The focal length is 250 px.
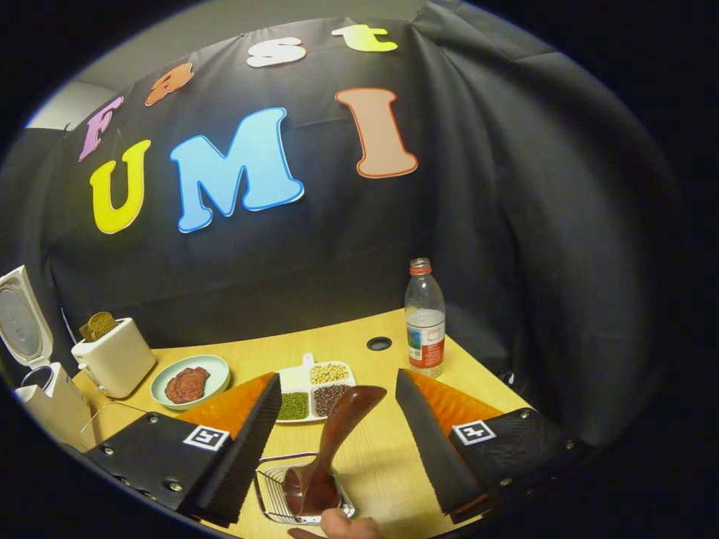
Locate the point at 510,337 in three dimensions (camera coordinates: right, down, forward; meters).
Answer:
(0.432, 0.210, 0.556)

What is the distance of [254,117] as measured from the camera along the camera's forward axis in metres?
0.433

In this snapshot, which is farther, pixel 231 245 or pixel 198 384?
pixel 231 245

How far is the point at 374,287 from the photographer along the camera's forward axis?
570 millimetres

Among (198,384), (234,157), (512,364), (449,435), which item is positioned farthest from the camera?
(512,364)

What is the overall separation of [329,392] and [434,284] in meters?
0.260

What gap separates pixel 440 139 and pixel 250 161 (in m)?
0.465

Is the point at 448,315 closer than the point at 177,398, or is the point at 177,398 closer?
the point at 177,398

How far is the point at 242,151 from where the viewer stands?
0.449 metres

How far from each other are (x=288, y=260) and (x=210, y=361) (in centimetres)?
33.2

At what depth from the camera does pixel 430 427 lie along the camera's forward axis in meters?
0.080

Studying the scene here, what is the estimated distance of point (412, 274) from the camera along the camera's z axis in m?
0.317

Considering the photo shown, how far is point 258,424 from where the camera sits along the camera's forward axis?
0.273 feet

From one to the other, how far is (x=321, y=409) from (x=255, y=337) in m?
0.332

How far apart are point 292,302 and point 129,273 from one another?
520 mm

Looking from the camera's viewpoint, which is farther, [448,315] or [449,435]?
[448,315]

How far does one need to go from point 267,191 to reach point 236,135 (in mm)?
197

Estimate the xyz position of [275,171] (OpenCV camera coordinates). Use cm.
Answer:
(-18.2, -25.0, 47.0)

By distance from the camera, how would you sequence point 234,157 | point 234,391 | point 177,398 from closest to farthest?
point 234,391
point 177,398
point 234,157

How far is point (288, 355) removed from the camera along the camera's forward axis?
47.7 centimetres

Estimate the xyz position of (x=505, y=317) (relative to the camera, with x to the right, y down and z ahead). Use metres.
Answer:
(0.409, 0.144, 0.565)

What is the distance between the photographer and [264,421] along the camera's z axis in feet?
0.294

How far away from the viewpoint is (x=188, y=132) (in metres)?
0.416
